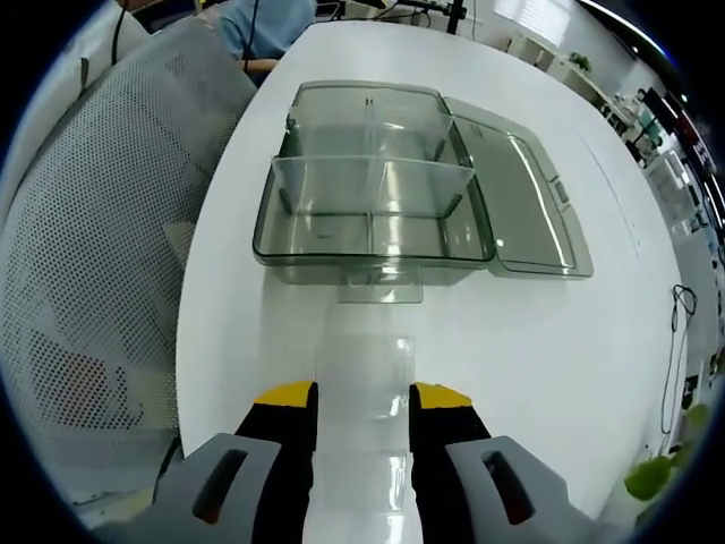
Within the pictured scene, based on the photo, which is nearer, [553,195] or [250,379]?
[250,379]

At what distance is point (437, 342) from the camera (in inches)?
5.34

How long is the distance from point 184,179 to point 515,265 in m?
0.283

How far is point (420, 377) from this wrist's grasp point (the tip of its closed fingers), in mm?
30

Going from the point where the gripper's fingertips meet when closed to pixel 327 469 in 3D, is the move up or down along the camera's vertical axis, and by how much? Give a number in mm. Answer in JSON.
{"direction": "down", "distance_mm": 52}

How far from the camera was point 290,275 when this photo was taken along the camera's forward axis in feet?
0.438

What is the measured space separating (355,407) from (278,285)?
86 mm

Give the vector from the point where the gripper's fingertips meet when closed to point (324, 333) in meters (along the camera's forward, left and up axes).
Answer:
(0.009, 0.026, 0.029)

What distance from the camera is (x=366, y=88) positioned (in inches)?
5.94

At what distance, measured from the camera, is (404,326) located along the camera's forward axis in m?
0.138

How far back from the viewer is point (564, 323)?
14.2 centimetres

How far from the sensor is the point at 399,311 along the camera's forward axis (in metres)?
0.141

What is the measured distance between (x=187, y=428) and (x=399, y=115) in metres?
0.298

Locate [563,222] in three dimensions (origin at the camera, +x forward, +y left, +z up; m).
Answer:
(0.145, -0.168, 0.046)

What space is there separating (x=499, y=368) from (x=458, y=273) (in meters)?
0.074

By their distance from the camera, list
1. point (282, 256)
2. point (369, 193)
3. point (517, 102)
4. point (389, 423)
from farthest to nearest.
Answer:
point (517, 102) > point (369, 193) > point (389, 423) > point (282, 256)

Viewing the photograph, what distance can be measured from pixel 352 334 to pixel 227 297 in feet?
0.276

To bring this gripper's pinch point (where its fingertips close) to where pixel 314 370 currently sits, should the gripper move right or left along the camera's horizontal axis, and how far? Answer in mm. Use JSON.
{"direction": "left", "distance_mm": 32}

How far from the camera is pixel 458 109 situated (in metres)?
0.161

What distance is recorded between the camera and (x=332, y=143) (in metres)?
0.179

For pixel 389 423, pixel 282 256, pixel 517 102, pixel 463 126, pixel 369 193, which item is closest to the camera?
pixel 282 256

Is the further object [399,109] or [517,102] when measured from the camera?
[517,102]

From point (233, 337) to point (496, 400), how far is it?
172mm

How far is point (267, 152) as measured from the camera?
177 mm

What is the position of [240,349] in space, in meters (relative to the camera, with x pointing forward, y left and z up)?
(0.128, 0.074, -0.044)

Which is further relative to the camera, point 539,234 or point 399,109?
point 399,109

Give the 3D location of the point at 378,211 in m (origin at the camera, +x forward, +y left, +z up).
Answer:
(0.159, -0.011, 0.045)
